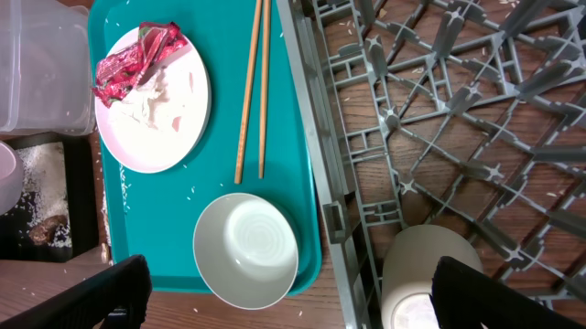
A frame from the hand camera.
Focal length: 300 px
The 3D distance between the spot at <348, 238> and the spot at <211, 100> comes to 22cm.
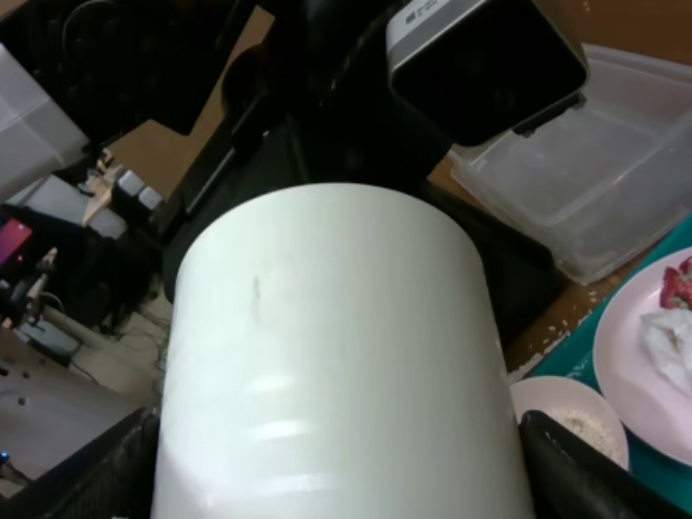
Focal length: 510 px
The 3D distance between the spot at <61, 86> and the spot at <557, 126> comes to 62cm.
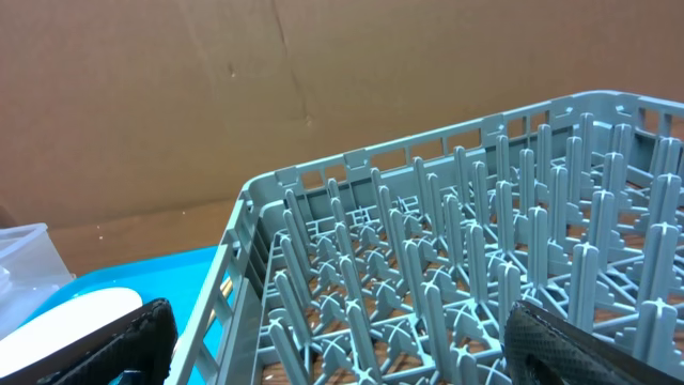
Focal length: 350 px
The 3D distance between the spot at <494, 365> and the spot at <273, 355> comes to 18cm.
